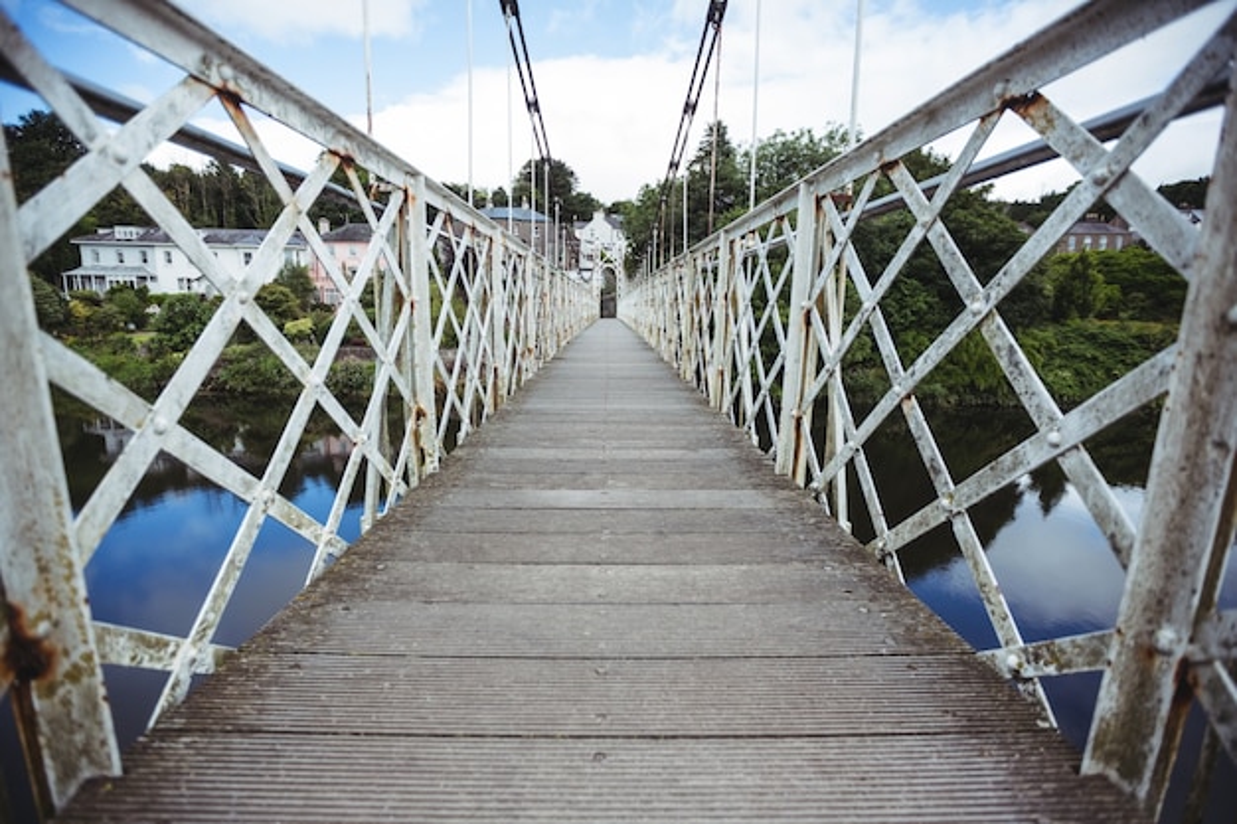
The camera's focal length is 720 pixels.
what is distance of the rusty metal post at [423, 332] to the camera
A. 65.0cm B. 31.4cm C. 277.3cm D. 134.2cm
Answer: C
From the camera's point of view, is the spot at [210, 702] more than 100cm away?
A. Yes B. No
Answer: A
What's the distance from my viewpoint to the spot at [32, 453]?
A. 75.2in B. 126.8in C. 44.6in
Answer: A
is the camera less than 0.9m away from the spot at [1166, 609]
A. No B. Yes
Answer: A
